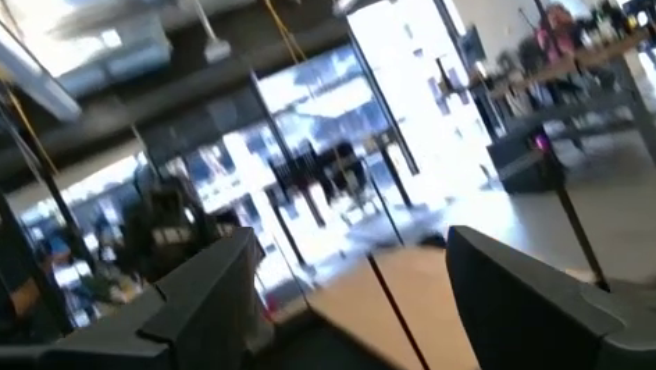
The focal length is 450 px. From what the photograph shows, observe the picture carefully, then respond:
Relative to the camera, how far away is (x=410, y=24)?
416.2 centimetres

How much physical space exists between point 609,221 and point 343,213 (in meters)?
2.138

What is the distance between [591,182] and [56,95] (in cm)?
378.7

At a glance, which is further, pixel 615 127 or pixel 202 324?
pixel 615 127

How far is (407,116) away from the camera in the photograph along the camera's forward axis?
4130 millimetres

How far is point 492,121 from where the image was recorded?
3856 millimetres

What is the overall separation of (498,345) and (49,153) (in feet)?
14.232

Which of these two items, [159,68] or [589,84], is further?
[159,68]

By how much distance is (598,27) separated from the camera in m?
3.041

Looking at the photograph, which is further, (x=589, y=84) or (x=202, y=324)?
(x=589, y=84)

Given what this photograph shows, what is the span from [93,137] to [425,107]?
114.91 inches

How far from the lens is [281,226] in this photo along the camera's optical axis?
156.40 inches

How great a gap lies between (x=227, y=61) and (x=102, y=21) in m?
1.066

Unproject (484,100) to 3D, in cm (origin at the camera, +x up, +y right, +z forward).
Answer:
(72.1, 133.8, 388.4)

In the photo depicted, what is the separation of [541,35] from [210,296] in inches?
149.97

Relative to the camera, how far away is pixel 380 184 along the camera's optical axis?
4093 millimetres

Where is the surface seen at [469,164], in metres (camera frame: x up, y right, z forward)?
(0.180, 1.248, 4.033)

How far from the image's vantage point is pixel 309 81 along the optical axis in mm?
4075

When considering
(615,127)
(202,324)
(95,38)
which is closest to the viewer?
(202,324)

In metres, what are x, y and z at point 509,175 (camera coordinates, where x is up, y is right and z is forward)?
(0.069, 1.356, 3.407)

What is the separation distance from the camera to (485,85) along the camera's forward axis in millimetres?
3765

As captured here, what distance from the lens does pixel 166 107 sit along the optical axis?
391.2cm

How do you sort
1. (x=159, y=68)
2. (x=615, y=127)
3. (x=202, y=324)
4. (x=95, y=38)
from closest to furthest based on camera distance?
(x=202, y=324)
(x=615, y=127)
(x=95, y=38)
(x=159, y=68)
